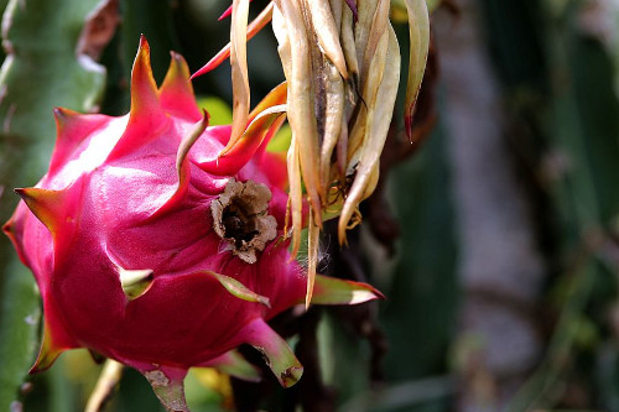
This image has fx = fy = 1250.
Input: how far the pink dragon fruit at (165, 239) from the wilted sepal at (415, 32)
Output: Approx. 9.8 cm.
Input: Estimate the camera's range to the pink dragon fruit at (165, 239).
Output: Approx. 37.9 cm.
Input: Give an estimate of the distance between the spot at pixel (136, 342) and the spot at pixel (311, 157).
Output: Approx. 8.5 cm.
Input: What's the camera's distance to the wilted sepal at (415, 32)?
Output: Approx. 37.6 cm.
Input: What's the depth to the spot at pixel (311, 157)?
Output: Approx. 35.3 cm.
Input: Depth to the spot at pixel (82, 209), please.
Output: Approx. 38.5 cm.
Input: Estimate the camera's range to the spot at pixel (136, 342).
Output: Approx. 38.7 cm.
Input: Camera-to-spot at pixel (354, 6) range?
Output: Approx. 36.5 cm.
